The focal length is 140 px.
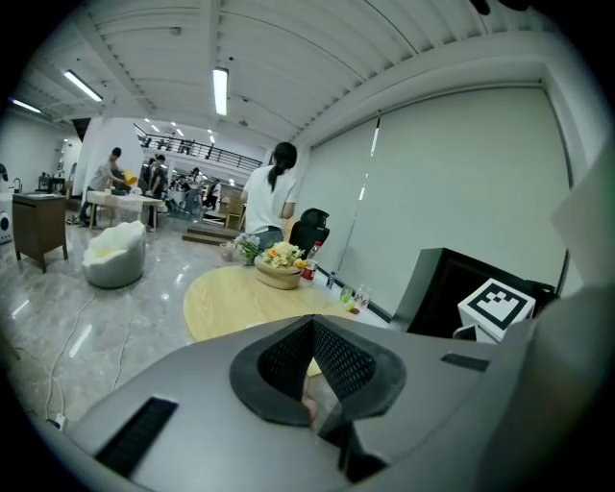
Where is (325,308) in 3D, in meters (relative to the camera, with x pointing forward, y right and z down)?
(0.559, 0.067, 0.262)

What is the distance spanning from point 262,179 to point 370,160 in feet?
4.090

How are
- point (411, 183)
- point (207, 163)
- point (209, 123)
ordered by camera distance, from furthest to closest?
point (207, 163), point (209, 123), point (411, 183)

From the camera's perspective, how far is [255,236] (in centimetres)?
73.1

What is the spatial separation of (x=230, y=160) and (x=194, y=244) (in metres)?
3.195

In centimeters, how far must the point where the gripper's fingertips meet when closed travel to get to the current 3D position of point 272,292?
49.8

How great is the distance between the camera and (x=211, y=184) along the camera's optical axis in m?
3.981

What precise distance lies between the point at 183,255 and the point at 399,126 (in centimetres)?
336.3

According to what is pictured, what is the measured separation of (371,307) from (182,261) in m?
2.476

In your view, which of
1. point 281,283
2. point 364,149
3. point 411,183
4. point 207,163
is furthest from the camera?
point 207,163

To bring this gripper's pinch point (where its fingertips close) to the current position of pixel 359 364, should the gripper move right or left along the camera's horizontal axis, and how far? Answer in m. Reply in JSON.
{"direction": "right", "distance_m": 0.018}

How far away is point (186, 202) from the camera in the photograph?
140.39 inches

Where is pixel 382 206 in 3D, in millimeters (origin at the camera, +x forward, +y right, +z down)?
(1277, 708, -367)

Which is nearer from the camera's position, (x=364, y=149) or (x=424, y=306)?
(x=424, y=306)

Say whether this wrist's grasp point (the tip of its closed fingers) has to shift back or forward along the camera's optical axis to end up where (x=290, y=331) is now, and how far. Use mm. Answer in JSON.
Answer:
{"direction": "back", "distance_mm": 29}

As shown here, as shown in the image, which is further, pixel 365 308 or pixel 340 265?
pixel 340 265

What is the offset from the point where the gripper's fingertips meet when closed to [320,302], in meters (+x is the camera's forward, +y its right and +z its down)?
(0.494, 0.043, 0.198)

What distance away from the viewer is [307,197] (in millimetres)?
2654

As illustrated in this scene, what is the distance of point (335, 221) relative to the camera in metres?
1.847

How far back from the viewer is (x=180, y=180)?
3384 millimetres

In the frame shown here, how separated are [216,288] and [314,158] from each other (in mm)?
2978

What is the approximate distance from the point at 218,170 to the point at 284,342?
540.0 cm

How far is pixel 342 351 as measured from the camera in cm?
7.0

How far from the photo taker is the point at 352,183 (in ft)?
5.520

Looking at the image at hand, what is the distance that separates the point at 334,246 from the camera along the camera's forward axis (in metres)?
1.785

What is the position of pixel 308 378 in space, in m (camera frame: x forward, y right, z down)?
(0.254, 0.000, 0.296)

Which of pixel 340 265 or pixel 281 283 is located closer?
pixel 281 283
